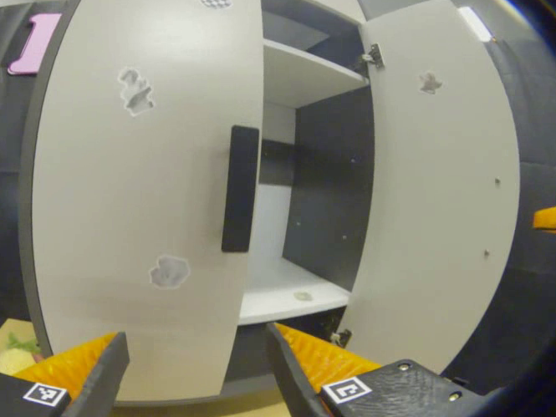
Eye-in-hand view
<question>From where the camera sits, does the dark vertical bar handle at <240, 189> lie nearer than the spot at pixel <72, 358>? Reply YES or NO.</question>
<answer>NO</answer>
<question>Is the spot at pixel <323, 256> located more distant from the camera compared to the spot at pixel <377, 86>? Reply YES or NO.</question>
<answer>YES</answer>
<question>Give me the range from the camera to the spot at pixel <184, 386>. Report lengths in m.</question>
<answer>approximately 0.312 meters</answer>
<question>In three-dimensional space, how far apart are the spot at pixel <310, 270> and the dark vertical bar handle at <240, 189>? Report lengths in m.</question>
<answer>approximately 0.405 meters</answer>
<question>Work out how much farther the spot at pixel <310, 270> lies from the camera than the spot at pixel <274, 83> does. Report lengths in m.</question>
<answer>approximately 0.123 meters</answer>
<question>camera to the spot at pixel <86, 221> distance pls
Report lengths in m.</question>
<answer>approximately 0.218 meters</answer>
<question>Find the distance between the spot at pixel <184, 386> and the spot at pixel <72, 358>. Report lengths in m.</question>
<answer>approximately 0.330 meters</answer>
